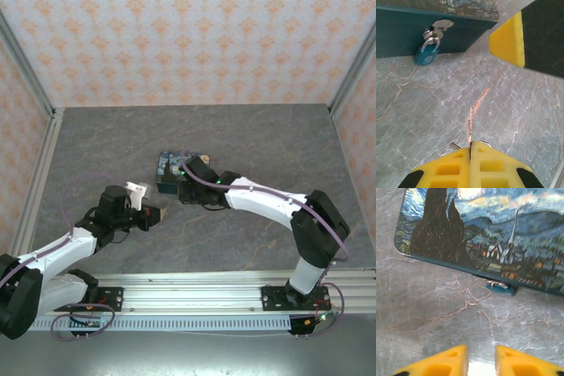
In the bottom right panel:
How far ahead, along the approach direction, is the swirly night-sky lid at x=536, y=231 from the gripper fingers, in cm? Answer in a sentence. The forward offset of the swirly night-sky lid at x=536, y=231 from the gripper's fingertips along the gripper's axis is 3.8 centimetres.
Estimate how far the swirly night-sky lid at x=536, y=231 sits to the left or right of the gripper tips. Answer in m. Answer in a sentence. To line the gripper up with the swirly night-sky lid at x=536, y=231, it needs to move 0.032 metres to the right.
